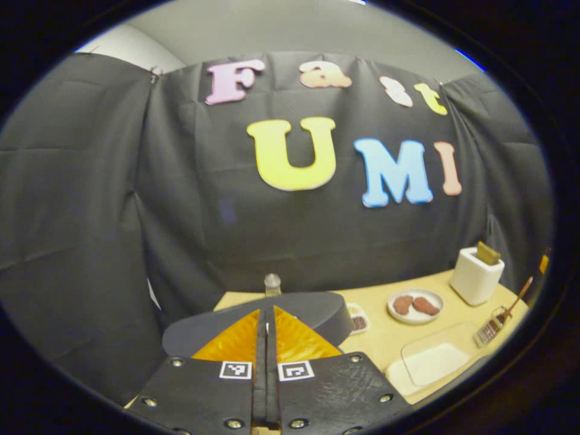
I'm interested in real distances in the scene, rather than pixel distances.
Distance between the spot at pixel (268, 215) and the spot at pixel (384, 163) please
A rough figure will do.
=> 55 centimetres.
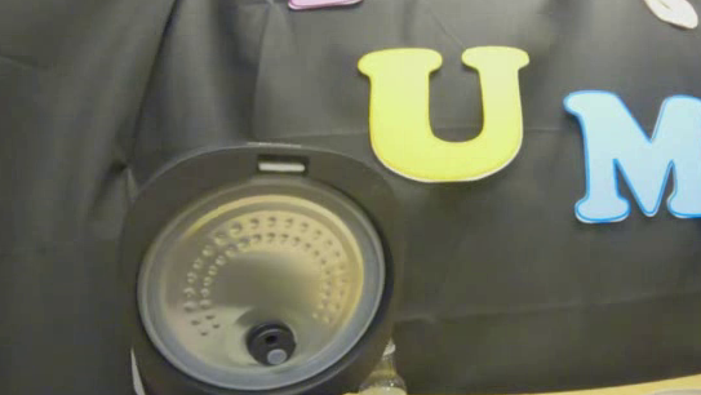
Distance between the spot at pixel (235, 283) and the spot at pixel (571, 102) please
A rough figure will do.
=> 77 centimetres.
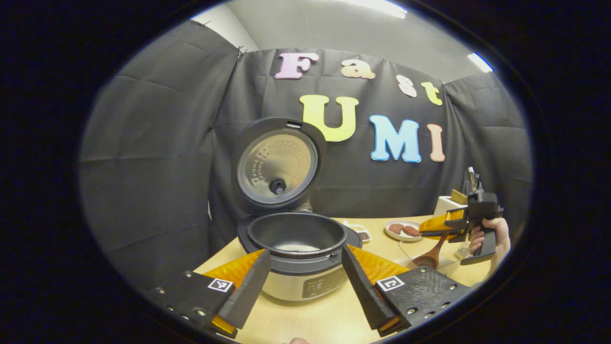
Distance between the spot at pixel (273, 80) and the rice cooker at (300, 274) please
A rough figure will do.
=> 111 centimetres.
